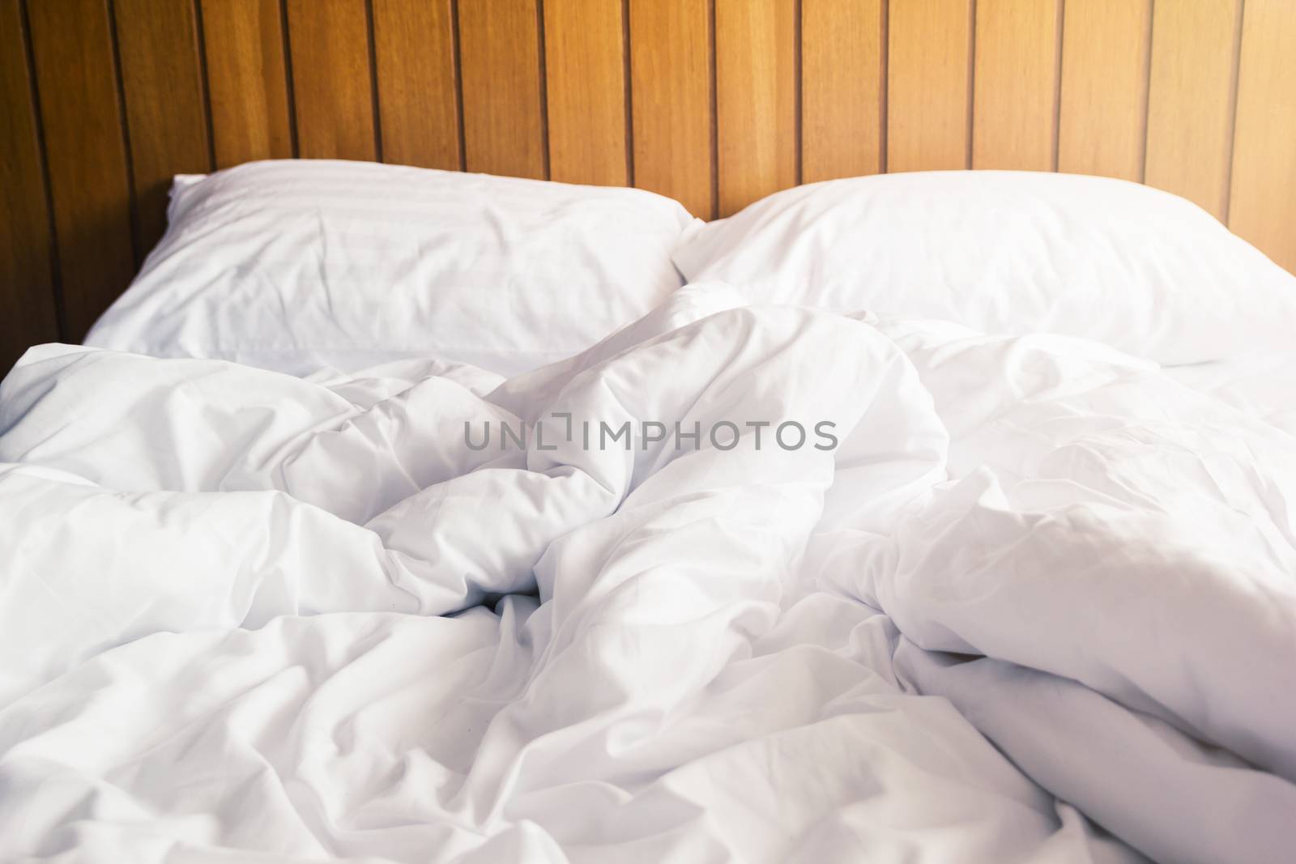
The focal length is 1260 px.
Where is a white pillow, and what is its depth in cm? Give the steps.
Position in the image: (392, 268)
Edges: (133, 284), (667, 258)
Size in pixels = √((667 − 133)² + (284 − 258)²) = 535 px
Real size ≈ 63.0 cm
Distance from the camera = focal length × real size / size in pixels = 1260 × 63.0 / 535 = 148.4 cm
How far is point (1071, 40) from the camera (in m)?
1.69
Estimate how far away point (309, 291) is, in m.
1.46
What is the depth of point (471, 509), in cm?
93.5
